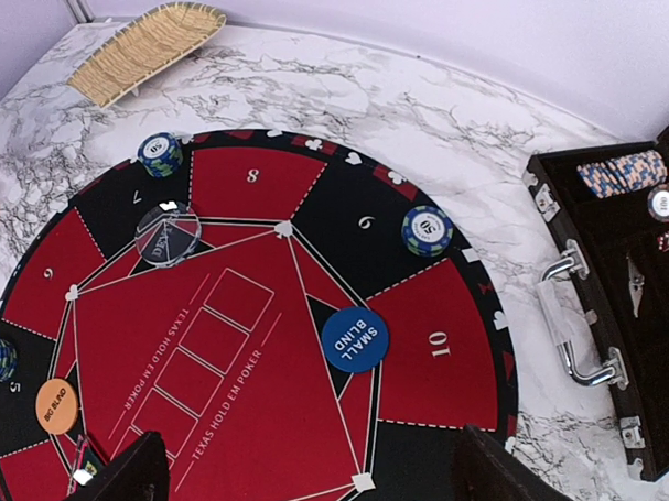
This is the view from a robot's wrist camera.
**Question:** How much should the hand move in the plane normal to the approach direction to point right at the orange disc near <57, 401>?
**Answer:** left: 210 mm / down: 131 mm

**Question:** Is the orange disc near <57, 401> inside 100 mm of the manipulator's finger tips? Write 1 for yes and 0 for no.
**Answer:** 0

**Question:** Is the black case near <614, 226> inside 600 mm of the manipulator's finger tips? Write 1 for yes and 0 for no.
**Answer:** 1

